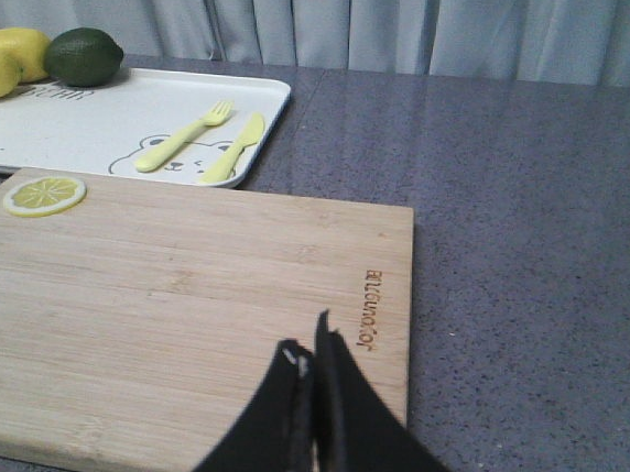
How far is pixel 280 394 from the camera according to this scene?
0.088 metres

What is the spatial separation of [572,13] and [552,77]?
0.078 meters

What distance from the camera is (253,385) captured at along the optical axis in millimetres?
277

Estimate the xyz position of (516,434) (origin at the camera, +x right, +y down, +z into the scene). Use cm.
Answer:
(10.0, 9.9, 27.7)

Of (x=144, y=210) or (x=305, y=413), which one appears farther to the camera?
(x=144, y=210)

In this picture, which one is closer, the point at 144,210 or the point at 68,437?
the point at 68,437

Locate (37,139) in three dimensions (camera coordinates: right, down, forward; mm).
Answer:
(-273, -96, 531)

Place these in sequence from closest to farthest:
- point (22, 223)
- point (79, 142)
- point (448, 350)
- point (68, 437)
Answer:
point (68, 437) < point (448, 350) < point (22, 223) < point (79, 142)

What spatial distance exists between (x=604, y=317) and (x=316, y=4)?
524 millimetres

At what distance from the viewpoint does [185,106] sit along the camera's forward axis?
0.608 meters

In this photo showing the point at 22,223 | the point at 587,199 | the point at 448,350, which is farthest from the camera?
the point at 587,199

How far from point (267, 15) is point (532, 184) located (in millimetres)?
419

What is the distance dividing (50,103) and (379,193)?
39.0 cm

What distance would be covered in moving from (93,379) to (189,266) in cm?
9.9

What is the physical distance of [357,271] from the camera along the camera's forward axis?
355mm

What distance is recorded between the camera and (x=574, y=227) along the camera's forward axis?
43.5 centimetres

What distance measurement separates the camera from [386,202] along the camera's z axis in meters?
0.458

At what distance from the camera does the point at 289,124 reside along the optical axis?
58.9 centimetres

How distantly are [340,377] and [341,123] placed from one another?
0.522 m

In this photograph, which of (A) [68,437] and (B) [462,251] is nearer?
(A) [68,437]

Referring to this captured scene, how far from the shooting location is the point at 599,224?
43.9 centimetres

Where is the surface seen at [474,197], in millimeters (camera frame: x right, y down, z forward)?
(137, -33, 470)

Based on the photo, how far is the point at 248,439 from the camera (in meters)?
0.076
